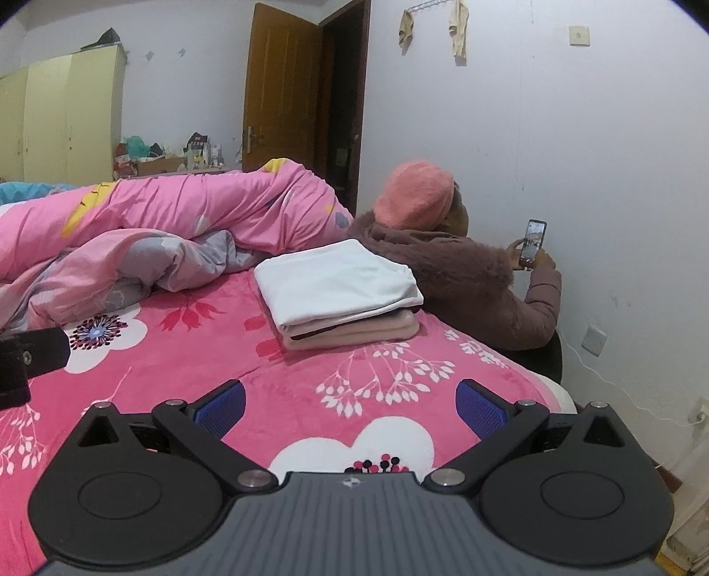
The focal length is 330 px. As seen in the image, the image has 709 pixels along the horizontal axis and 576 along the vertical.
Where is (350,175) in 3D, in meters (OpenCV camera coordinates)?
(-0.012, -0.892, 2.194)

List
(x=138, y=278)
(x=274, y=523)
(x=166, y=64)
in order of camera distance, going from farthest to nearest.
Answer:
(x=166, y=64) > (x=138, y=278) > (x=274, y=523)

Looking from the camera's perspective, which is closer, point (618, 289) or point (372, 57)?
point (618, 289)

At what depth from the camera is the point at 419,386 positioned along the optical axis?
447mm

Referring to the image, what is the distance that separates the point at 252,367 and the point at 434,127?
1442 millimetres

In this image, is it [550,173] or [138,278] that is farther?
[550,173]

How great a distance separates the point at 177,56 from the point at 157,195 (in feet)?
7.21

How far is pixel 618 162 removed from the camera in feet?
2.38

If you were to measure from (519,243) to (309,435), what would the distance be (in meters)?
0.97

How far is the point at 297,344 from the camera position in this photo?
0.50 m

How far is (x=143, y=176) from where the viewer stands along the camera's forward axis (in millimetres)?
1806

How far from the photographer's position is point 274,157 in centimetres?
226.7

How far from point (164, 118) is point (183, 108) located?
168mm

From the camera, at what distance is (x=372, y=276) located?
0.56m

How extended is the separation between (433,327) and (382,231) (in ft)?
0.83

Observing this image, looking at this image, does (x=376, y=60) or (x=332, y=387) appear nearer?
(x=332, y=387)

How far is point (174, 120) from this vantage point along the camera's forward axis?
199.4 cm

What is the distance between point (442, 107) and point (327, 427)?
4.959ft

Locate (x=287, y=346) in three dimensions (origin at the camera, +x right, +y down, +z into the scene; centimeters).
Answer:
(-10.0, 6.6, 50.4)

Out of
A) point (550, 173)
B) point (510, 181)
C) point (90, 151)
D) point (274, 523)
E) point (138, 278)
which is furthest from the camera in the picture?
point (90, 151)

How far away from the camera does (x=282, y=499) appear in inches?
2.01

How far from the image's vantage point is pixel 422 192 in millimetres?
694

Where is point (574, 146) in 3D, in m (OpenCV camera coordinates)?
(0.762, -0.537, 0.847)
